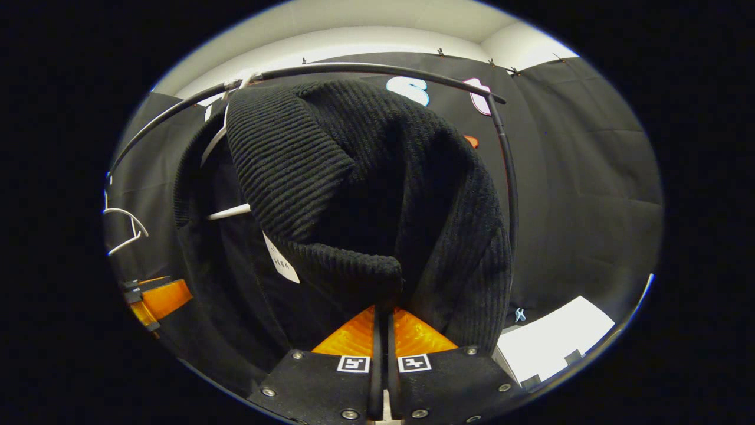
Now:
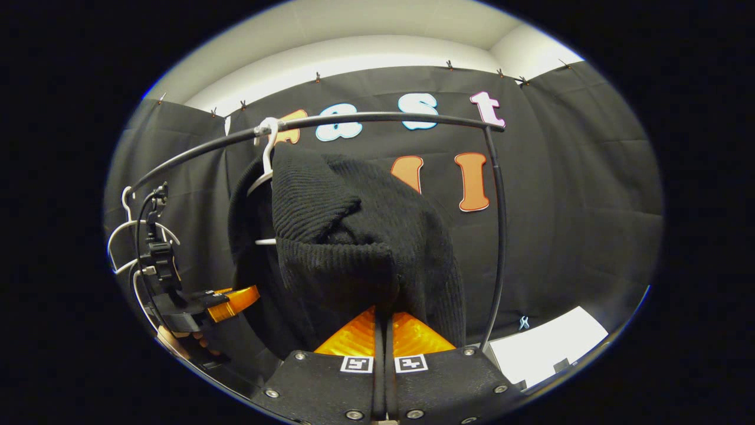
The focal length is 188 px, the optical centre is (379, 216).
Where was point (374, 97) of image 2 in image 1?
[362, 79]
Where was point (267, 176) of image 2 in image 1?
[226, 130]
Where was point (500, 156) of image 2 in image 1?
[493, 141]
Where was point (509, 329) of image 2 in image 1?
[504, 322]
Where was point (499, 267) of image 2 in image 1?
[510, 253]
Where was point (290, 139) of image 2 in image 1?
hidden
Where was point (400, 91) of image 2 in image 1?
[389, 74]
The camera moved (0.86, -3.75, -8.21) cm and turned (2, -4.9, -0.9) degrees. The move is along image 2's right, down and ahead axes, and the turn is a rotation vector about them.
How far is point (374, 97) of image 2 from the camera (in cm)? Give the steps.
Same point in image 1: (362, 79)
Lens distortion: too large to triangulate
Estimated depth: about 86.0 cm
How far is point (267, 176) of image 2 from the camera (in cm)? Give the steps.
Same point in image 1: (226, 130)
Lens distortion: too large to triangulate
Estimated depth: about 22.8 cm
